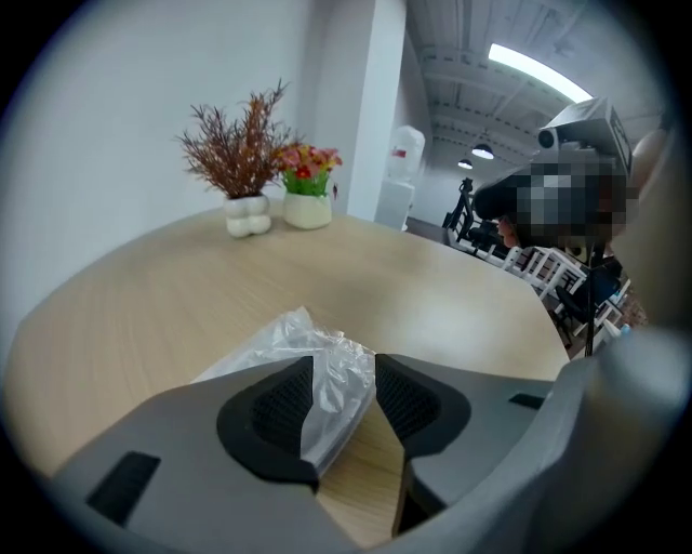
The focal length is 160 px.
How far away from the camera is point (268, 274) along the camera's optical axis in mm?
227

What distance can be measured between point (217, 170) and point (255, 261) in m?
0.18

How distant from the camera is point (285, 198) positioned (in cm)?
35.9

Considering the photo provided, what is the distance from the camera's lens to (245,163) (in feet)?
0.75

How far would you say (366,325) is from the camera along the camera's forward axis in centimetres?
17.6

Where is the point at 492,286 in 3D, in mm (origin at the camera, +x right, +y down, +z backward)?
(310, 24, -272)

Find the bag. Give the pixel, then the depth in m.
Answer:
(283, 339), 0.150 m

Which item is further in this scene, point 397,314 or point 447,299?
point 447,299

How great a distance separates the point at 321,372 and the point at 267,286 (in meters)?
0.13

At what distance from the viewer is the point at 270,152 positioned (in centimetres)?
24.2

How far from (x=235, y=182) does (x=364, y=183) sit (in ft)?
2.78

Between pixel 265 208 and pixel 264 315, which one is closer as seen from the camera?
pixel 264 315

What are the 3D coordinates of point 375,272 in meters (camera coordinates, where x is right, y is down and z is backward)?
(0.051, -0.005, -0.263)

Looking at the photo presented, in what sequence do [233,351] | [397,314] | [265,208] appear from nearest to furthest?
[233,351] → [397,314] → [265,208]

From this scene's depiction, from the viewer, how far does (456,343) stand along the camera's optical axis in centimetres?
16.2

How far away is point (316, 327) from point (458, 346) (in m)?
0.17

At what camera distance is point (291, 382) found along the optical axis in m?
0.07

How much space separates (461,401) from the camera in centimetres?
4.3
